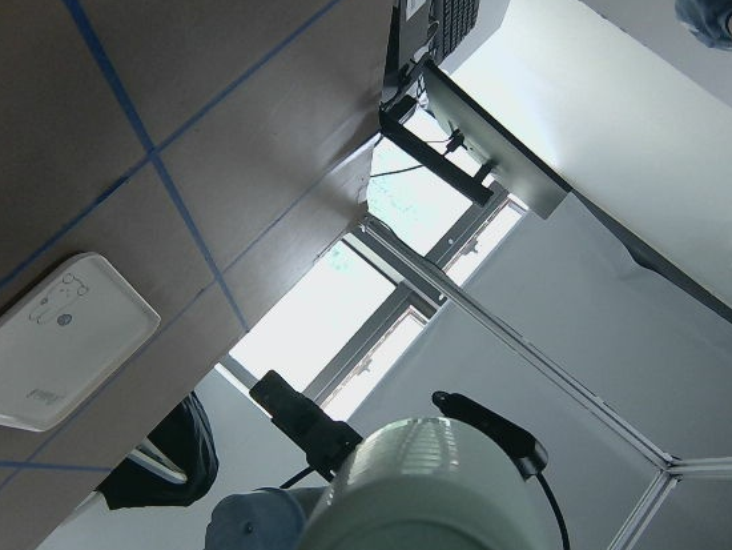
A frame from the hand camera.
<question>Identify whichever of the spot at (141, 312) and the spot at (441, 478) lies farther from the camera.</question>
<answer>the spot at (141, 312)</answer>
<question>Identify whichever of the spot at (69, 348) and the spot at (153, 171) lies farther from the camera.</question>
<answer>the spot at (69, 348)</answer>
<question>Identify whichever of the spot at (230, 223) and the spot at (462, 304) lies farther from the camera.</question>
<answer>the spot at (462, 304)</answer>
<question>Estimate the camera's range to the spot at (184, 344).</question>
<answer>about 110.5 cm</answer>
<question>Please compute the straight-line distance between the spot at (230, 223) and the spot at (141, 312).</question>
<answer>about 17.8 cm</answer>
